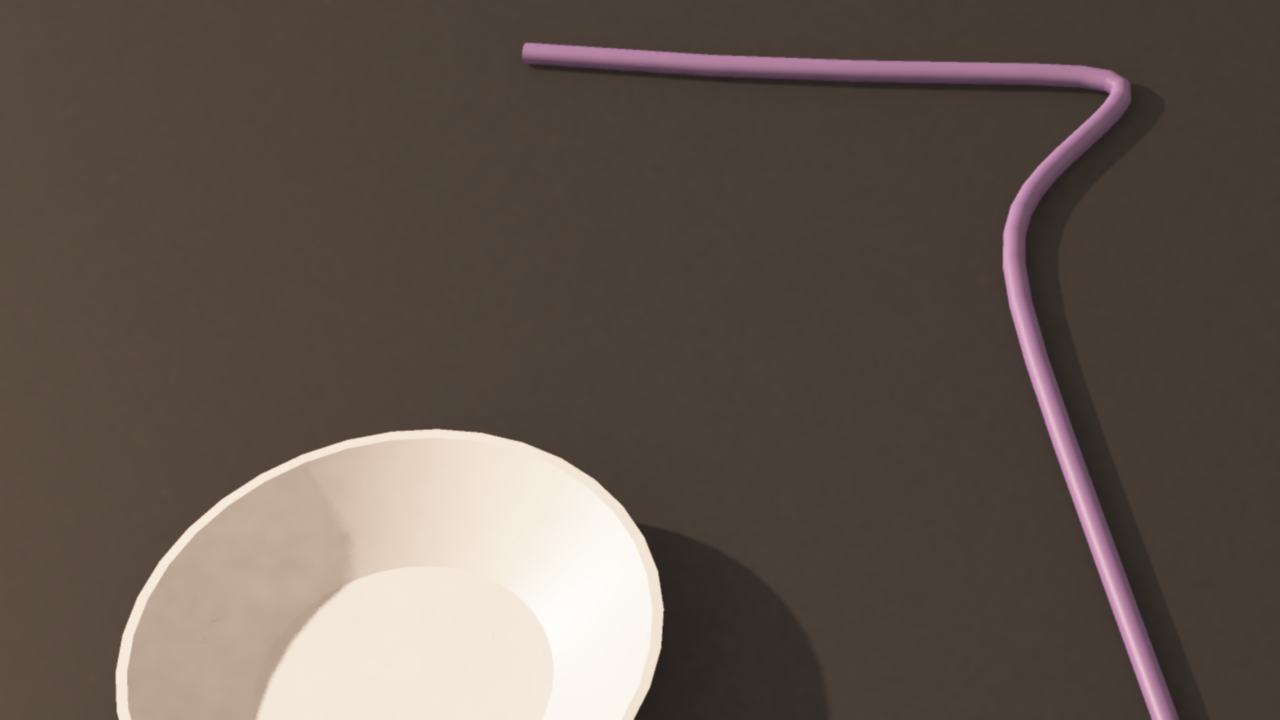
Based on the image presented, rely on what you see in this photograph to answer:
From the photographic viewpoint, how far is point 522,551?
1.056m

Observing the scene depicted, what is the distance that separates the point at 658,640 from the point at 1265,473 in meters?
0.176

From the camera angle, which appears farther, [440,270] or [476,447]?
[440,270]

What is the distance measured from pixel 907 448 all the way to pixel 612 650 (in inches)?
4.36

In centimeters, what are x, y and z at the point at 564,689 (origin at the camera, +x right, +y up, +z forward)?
(-2.0, -8.8, 102.6)

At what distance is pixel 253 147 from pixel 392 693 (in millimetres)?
229

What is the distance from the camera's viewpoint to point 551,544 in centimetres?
105.2

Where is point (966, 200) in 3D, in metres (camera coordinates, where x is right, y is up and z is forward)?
(0.097, 0.047, 1.133)

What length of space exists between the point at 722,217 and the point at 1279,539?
20.7 centimetres

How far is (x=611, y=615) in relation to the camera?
1.029 meters

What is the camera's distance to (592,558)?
3.418ft

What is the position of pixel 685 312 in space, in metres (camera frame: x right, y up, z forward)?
(0.013, 0.014, 1.120)

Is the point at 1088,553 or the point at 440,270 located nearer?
the point at 1088,553

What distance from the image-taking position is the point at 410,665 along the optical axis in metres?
1.042

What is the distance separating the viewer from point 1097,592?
40.50 inches

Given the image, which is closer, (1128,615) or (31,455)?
(1128,615)

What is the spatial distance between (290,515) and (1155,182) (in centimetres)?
27.4

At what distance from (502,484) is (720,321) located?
0.307ft

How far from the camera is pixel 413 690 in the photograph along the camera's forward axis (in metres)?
1.036

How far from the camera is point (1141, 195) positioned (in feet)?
3.688

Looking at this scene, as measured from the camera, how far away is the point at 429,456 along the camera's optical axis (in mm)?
1069
